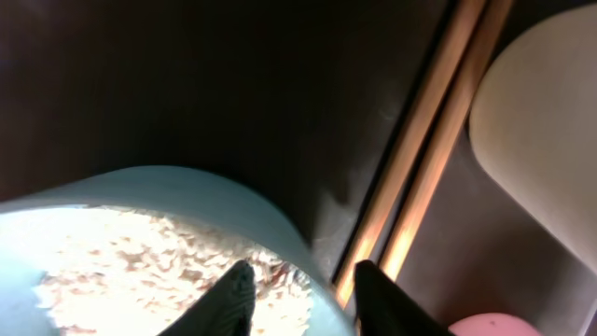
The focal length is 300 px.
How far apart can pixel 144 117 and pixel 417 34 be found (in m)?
0.087

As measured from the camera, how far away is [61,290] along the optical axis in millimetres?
95

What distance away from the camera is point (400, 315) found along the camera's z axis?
6.1cm

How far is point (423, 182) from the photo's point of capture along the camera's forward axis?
10.5cm

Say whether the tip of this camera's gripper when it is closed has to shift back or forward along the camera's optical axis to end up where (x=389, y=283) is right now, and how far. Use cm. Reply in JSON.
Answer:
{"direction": "back", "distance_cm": 2.0}

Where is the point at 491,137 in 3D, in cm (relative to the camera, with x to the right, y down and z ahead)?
(5.8, -0.9, 9.1)

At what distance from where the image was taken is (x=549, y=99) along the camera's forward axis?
6.9cm

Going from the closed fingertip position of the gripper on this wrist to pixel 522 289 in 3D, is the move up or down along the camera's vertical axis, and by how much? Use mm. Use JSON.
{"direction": "down", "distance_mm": 21}

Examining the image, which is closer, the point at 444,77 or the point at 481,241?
the point at 444,77

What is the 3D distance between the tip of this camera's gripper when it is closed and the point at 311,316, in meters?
0.022

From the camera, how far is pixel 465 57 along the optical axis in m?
0.092

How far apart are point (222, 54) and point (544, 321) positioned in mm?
184

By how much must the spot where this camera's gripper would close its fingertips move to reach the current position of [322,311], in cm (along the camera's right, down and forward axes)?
(0.8, 1.4, 0.7)

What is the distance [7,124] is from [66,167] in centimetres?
1.9

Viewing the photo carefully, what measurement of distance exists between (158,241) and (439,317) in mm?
124

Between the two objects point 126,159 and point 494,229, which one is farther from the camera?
point 494,229

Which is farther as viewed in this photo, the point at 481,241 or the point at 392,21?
the point at 481,241

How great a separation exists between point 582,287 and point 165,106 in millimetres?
190

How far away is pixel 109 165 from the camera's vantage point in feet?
0.322

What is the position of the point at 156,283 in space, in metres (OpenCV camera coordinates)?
(-0.046, 0.036, 0.095)

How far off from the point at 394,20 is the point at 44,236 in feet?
0.394

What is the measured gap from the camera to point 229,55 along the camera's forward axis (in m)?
0.089

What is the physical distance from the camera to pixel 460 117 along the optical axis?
0.098m

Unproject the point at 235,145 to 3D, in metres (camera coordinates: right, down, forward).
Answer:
(-0.021, -0.008, 0.099)

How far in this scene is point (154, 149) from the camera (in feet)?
0.319
